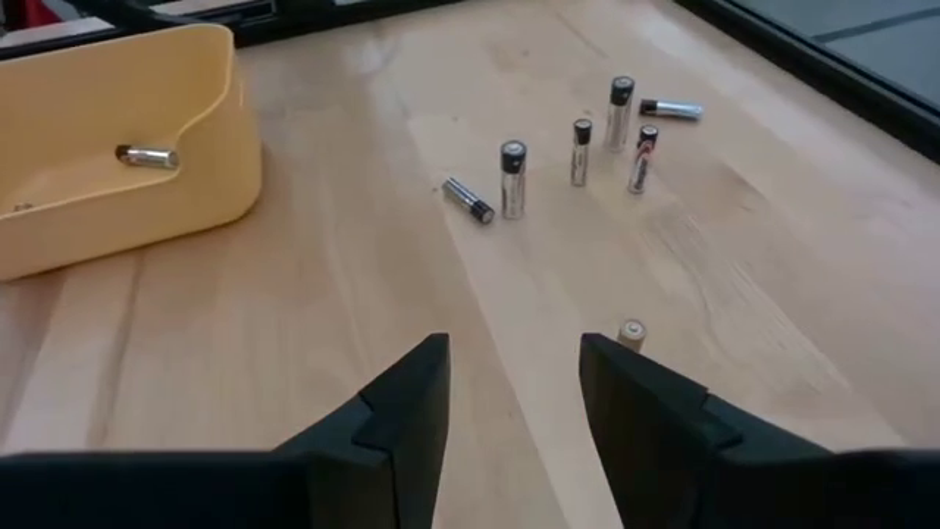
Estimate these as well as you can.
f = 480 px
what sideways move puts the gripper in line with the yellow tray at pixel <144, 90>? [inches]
Estimate: 9.9 in to the left.
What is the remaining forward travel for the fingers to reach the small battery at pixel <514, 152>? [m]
Still 0.166 m.
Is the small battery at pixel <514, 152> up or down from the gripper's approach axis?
Move the gripper up.
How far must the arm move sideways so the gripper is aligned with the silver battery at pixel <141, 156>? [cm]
From here, 25.6 cm to the left.
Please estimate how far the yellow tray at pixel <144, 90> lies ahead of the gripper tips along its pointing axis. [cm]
Close to 27.0 cm.
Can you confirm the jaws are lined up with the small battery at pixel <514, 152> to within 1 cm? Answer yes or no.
No
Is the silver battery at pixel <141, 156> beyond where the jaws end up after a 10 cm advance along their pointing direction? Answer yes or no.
Yes
